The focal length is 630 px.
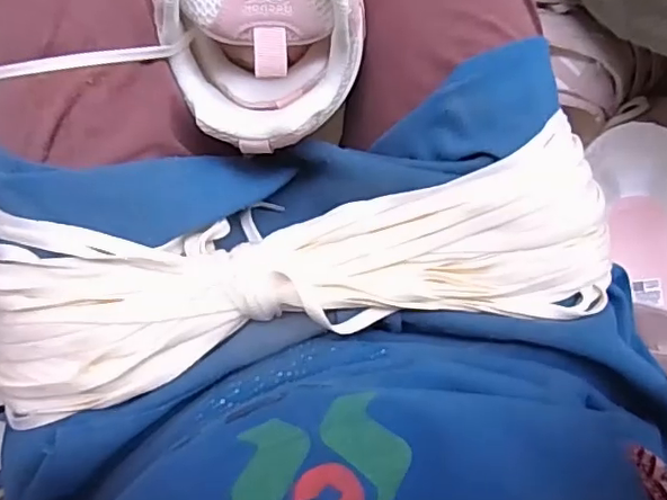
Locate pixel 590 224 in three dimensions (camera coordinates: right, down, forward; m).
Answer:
(0.143, -0.014, 0.344)

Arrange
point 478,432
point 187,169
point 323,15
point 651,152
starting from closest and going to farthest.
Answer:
point 478,432 → point 323,15 → point 187,169 → point 651,152

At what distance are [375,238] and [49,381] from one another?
18.1 centimetres

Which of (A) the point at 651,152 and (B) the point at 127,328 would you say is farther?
(A) the point at 651,152

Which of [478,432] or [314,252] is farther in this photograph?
[314,252]

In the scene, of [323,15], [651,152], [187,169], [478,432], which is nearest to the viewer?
[478,432]

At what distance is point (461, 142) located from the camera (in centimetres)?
32.5

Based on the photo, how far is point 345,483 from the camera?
22.6cm

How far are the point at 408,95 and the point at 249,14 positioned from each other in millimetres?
92

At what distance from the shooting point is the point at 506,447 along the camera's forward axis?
0.249 m

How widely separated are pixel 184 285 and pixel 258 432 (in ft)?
0.331

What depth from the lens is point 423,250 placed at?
33.2 cm

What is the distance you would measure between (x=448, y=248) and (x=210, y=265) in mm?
125

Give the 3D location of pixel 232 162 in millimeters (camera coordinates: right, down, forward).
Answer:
(-56, -49, 355)

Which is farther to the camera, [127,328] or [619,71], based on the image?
[619,71]

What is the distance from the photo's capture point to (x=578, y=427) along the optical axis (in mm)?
278

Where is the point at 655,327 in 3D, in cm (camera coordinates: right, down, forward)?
(27.9, 6.7, 53.6)

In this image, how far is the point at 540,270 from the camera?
333mm

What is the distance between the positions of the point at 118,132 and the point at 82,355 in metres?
0.113

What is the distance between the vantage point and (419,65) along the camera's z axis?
328 mm

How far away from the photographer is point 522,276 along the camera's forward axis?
0.332 m

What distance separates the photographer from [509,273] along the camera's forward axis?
13.03 inches

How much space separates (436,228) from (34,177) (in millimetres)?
202
